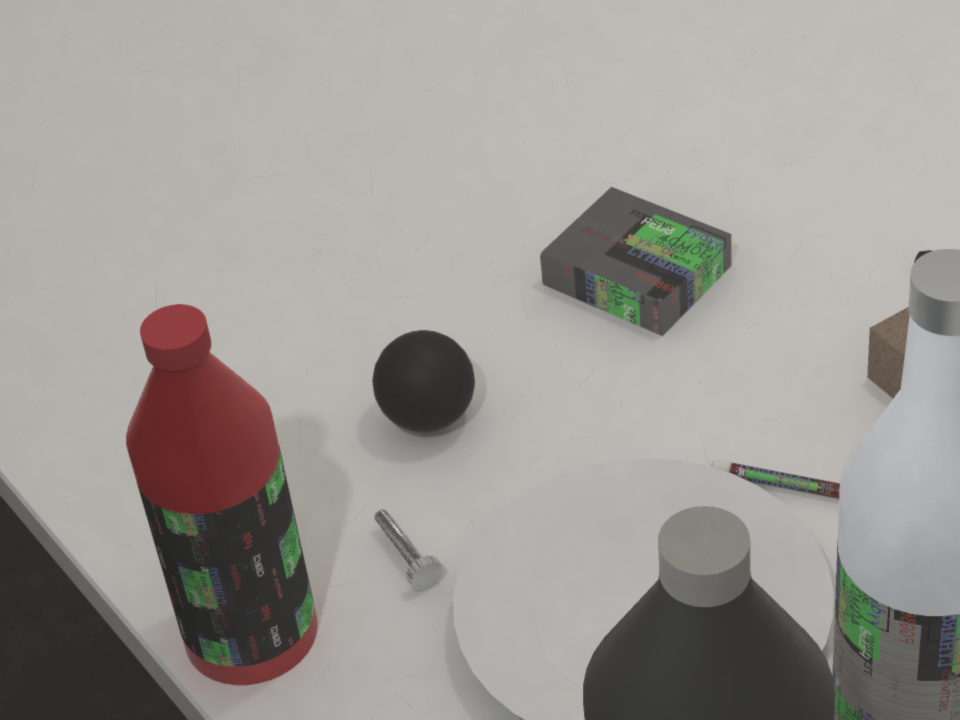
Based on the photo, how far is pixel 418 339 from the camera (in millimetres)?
1149

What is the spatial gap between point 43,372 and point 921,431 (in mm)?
602

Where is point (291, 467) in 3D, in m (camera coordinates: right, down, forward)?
(-0.104, 0.059, 1.166)

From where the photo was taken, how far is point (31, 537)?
2.301 m

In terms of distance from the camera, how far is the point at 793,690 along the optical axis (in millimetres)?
710

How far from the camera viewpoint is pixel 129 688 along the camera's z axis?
213.4cm

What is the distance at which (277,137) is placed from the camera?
4.561 feet

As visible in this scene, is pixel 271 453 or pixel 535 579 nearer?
pixel 271 453

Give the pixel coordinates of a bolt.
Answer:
[419, 565]

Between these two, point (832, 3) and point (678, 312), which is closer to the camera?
point (678, 312)

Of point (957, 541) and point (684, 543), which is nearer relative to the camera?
point (684, 543)

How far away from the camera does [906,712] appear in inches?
35.61

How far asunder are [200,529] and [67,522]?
0.648ft

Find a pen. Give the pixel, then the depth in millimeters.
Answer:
(780,479), 1116 millimeters

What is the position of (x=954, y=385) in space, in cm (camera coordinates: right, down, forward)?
(18.0, 1.0, 80.1)

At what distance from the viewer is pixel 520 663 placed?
1037 mm

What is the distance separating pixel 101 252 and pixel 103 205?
0.048 metres

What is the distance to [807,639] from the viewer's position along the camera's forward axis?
733 millimetres

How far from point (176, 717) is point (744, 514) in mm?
1137
